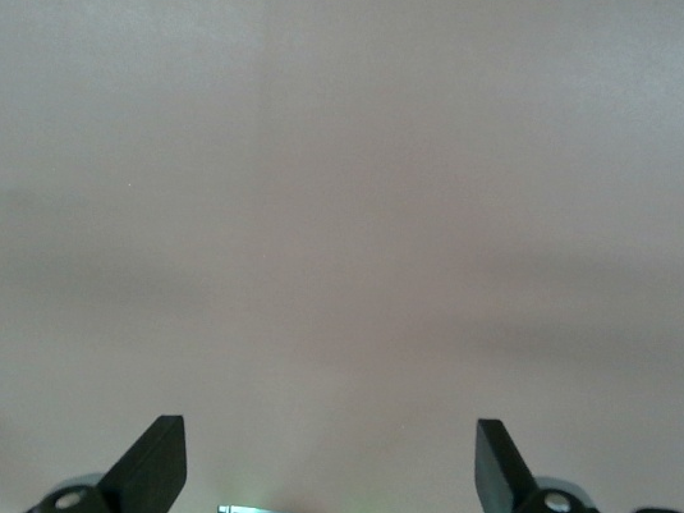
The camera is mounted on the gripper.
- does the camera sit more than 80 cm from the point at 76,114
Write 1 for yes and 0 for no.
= 0
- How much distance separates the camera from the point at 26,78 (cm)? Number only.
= 53.9
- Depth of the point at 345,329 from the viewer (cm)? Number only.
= 59.3
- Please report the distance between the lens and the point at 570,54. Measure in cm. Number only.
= 48.7
